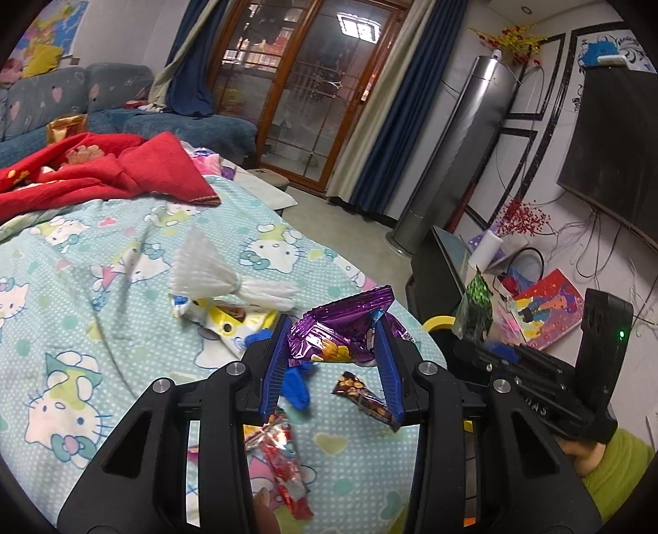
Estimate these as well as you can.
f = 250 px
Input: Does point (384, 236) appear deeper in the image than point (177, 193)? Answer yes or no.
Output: yes
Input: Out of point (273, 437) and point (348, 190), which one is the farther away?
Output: point (348, 190)
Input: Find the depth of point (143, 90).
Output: about 5.4 feet
